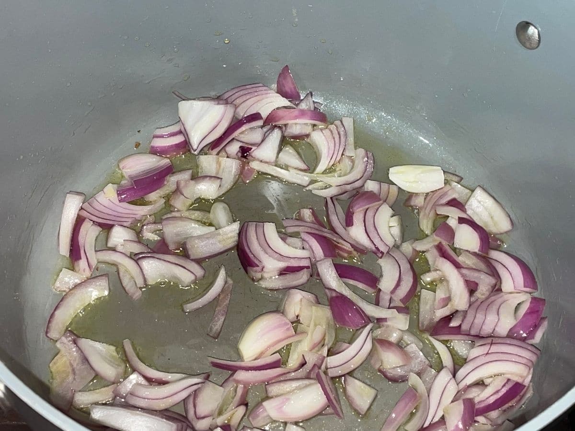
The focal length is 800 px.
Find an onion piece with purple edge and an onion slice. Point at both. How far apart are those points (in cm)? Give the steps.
Onion piece with purple edge: at (344, 290), depth: about 34.4 cm
Onion slice: at (75, 304), depth: about 34.0 cm
Gap across the image: about 11.5 cm
Depth gap = 34.4 - 34.0 = 0.4 cm
Distance = sqrt(gap across the image^2 + depth gap^2) = sqrt(11.5^2 + 0.4^2) = 11.5 cm
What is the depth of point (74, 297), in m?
0.34
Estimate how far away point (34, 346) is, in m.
0.34
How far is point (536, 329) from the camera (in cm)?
34.1
